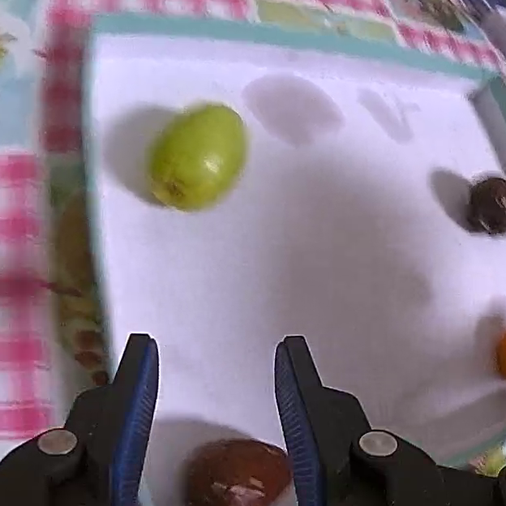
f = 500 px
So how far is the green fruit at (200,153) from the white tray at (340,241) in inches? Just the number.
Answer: 3.5
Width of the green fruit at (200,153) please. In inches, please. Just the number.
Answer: 1.6
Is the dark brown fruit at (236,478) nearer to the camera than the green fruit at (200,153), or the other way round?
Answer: dark brown fruit
